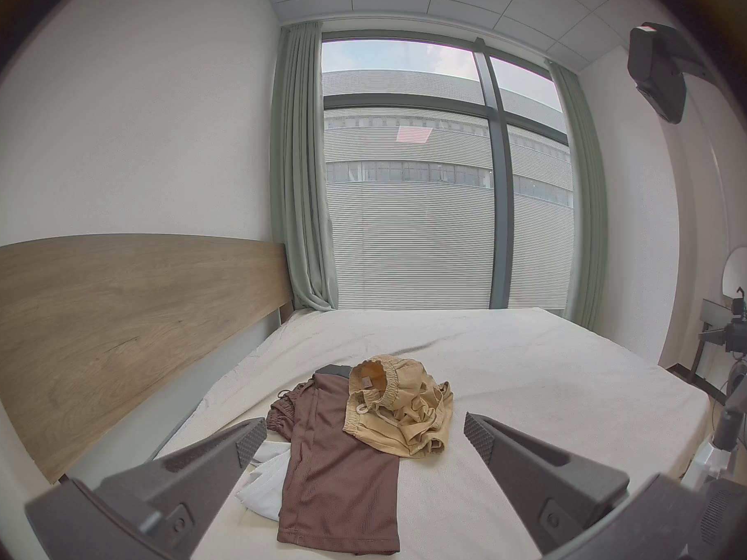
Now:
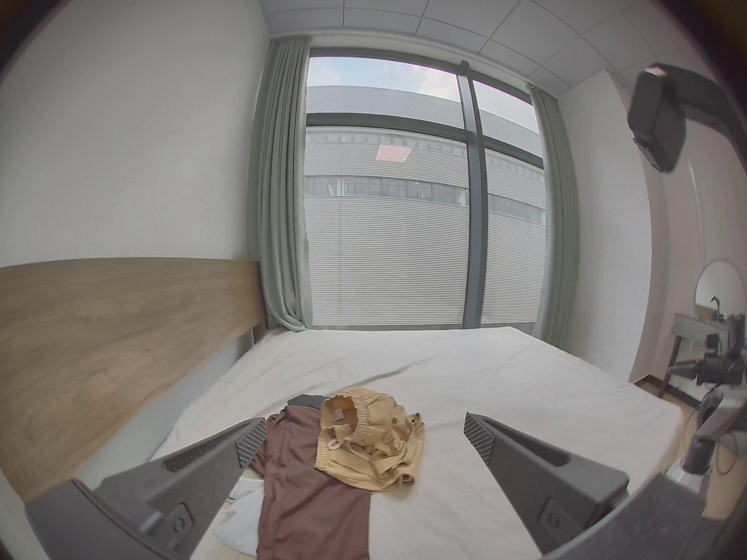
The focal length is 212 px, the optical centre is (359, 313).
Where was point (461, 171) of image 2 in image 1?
[484, 152]
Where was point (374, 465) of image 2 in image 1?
[402, 430]
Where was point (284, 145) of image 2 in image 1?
[304, 128]
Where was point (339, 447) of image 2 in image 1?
[368, 412]
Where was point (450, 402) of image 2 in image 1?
[479, 375]
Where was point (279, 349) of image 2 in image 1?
[306, 327]
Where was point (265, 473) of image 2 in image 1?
[292, 436]
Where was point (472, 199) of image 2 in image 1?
[497, 180]
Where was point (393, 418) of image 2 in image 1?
[422, 383]
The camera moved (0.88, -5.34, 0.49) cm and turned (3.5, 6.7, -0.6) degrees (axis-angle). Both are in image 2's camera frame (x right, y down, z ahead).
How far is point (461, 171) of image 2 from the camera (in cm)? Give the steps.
Same point in image 1: (484, 152)
Lens distortion: too large to triangulate
Depth by eye ≈ 145.9 cm
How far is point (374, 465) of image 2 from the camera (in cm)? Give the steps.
Same point in image 1: (402, 430)
Lens distortion: too large to triangulate
Depth by eye ≈ 40.8 cm
